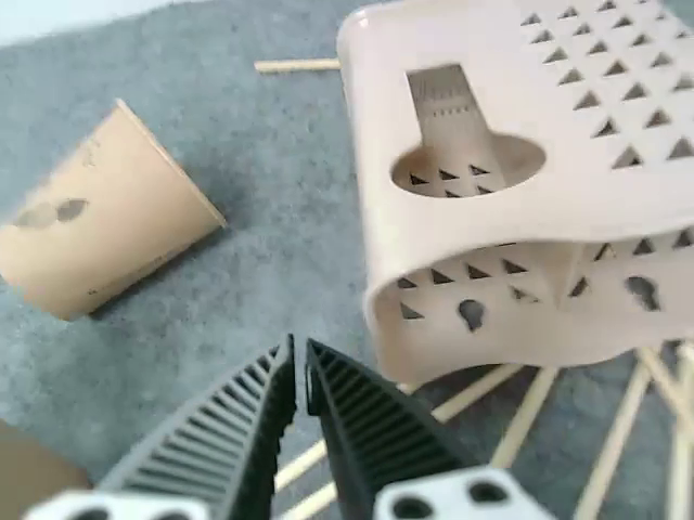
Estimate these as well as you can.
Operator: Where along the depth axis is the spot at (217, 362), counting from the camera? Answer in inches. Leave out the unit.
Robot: 8
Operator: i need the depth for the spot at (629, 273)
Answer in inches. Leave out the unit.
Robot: 7
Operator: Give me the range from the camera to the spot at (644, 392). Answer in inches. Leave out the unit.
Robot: 7
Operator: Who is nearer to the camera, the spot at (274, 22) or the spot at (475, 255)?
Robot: spot at (475, 255)
